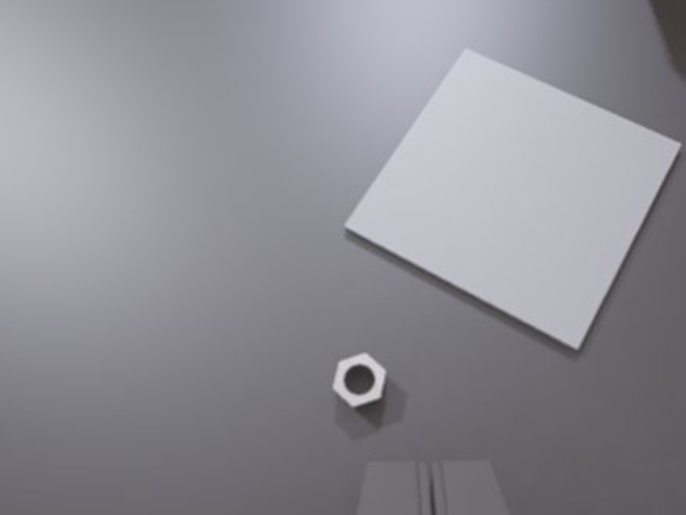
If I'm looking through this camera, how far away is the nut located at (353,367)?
138 mm.
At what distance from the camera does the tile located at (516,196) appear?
152 mm.
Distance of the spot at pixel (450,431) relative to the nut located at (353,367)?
24 mm.
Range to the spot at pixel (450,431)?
134 mm.
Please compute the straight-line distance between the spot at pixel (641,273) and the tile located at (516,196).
33 mm.
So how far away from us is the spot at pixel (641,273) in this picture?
143 mm.
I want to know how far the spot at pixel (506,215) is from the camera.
150 mm.
